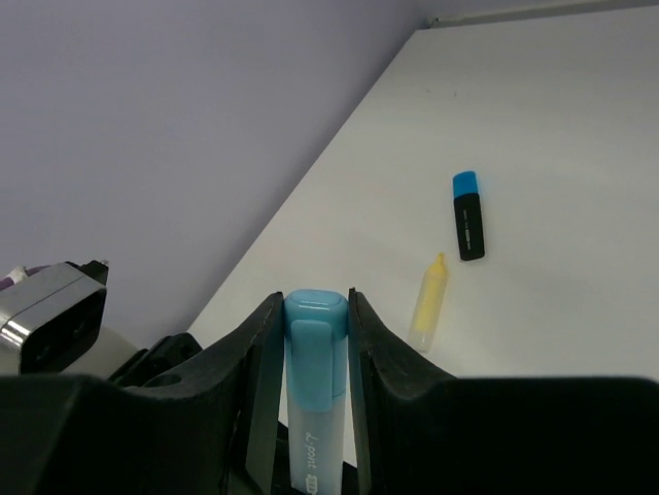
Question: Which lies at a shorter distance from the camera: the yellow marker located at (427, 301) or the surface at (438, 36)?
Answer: The yellow marker located at (427, 301).

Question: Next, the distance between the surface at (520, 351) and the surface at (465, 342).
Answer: ~0.046 m.

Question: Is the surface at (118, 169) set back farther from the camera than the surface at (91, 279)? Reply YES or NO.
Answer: YES.

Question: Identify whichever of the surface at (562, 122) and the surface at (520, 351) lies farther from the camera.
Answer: The surface at (562, 122).

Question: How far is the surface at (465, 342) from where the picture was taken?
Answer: ~0.363 m.

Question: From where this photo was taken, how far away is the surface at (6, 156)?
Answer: ~0.454 m.

